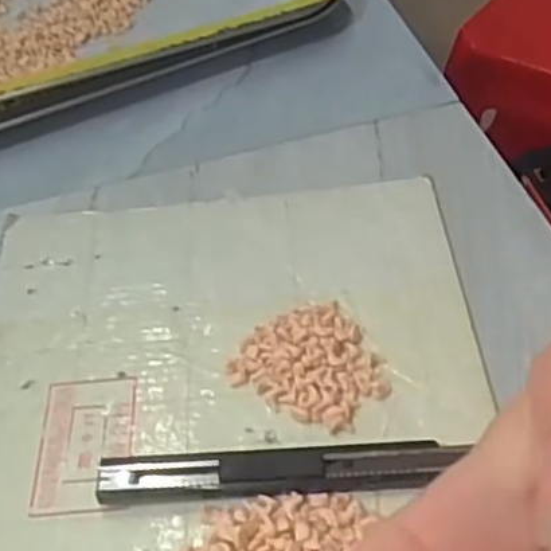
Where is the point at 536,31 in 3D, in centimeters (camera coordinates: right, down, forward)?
(31.1, -29.0, 94.0)

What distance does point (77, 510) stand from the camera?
0.918 ft

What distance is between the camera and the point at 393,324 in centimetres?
32.2

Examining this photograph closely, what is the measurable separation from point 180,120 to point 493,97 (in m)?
0.539

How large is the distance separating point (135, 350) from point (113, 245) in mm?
60

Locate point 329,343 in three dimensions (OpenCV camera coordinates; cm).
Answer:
(2.1, 2.6, 30.9)

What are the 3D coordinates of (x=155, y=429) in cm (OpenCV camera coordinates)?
(-4.5, 5.7, 29.8)

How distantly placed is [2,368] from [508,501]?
0.243 meters

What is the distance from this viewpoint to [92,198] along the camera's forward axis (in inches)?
15.17

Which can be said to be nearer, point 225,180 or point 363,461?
point 363,461

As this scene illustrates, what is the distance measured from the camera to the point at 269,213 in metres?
0.366

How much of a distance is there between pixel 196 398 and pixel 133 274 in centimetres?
7.2

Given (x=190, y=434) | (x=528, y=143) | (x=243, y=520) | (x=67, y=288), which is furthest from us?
(x=528, y=143)

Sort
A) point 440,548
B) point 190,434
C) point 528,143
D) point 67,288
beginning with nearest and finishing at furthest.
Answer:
point 440,548 → point 190,434 → point 67,288 → point 528,143

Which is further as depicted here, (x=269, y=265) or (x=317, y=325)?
(x=269, y=265)

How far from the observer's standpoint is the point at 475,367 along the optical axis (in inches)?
12.04

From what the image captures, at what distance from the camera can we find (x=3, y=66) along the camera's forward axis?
0.428 m

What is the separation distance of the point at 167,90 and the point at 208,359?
0.170 m

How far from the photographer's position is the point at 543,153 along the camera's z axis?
669 mm

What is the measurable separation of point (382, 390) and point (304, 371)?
0.030 m

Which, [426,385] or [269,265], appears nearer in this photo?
[426,385]

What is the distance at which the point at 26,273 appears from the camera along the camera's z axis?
0.355 metres

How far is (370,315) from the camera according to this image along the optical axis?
0.325 meters
